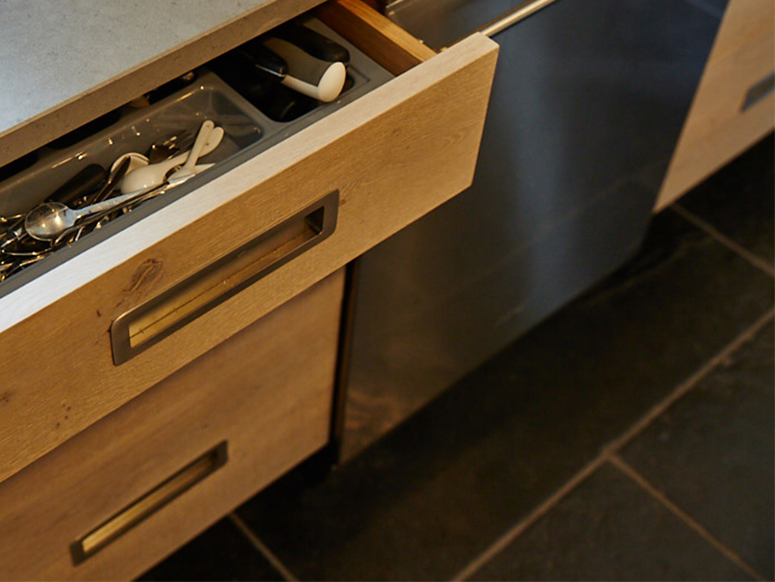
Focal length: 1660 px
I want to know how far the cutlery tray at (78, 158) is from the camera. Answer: I'd say 144.0 cm.
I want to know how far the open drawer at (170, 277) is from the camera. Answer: I'd say 129.1 cm.
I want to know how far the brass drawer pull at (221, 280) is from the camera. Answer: I'd say 138.0 cm.
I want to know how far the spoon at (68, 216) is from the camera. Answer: I'd say 138.3 cm.
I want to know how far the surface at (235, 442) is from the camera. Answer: I'd say 168.6 cm.
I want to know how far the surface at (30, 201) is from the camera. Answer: I'd say 142.8 cm.
